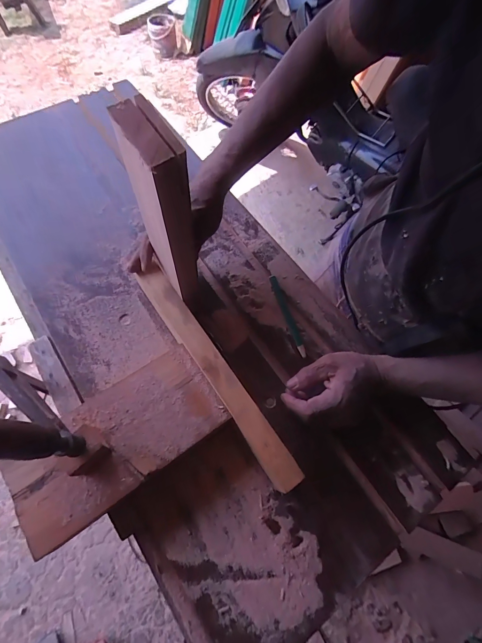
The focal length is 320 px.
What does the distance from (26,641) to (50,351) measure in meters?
1.053

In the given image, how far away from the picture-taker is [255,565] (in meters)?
0.374

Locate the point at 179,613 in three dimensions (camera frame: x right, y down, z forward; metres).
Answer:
(-0.071, 0.340, 0.371)

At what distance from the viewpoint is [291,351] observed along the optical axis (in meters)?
0.485

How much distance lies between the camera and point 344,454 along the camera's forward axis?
422mm

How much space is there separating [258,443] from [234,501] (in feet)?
0.292

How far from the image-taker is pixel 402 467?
0.425 m

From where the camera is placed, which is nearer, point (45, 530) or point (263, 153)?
point (45, 530)

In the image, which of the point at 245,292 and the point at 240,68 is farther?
the point at 240,68

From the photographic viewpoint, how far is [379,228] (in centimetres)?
43.1

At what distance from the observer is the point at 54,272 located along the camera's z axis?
51.8 cm

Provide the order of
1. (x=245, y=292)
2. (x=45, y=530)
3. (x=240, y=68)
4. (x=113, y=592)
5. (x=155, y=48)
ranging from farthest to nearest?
(x=155, y=48) > (x=240, y=68) > (x=113, y=592) > (x=245, y=292) > (x=45, y=530)

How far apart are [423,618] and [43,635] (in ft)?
3.733

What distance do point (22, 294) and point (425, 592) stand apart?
1.391m

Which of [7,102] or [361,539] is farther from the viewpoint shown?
[7,102]

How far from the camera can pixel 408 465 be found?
1.399 ft

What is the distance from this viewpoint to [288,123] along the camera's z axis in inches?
16.37

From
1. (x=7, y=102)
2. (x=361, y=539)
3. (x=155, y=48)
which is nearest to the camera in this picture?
(x=361, y=539)

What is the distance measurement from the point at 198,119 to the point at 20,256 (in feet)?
6.488

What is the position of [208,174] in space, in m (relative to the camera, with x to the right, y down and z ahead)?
(-0.044, -0.198, 0.428)

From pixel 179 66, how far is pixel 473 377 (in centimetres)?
277.9

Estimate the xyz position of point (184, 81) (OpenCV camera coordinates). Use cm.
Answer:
(-39.4, -168.3, 223.4)

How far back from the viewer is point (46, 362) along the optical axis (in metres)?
0.458
